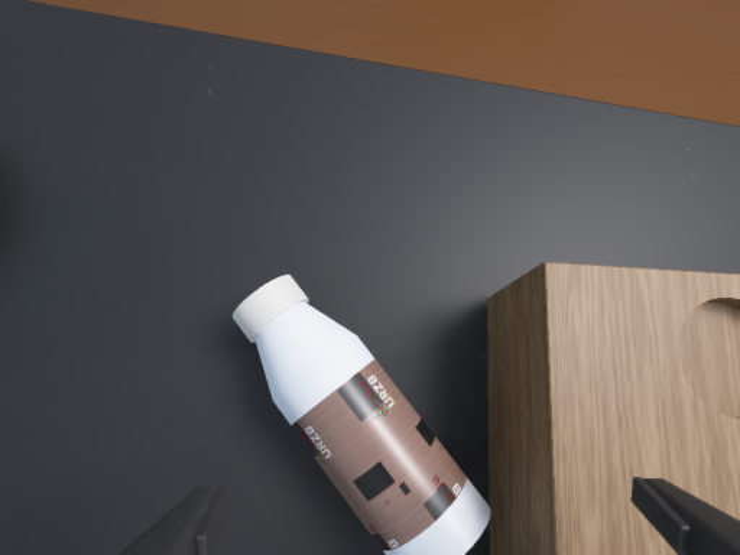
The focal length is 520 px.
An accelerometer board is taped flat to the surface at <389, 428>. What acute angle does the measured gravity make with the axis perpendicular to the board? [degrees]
21
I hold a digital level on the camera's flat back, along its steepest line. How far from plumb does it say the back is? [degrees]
76
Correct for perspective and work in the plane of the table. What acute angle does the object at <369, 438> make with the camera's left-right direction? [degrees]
52
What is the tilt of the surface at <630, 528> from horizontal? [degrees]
0
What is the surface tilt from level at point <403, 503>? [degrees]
12
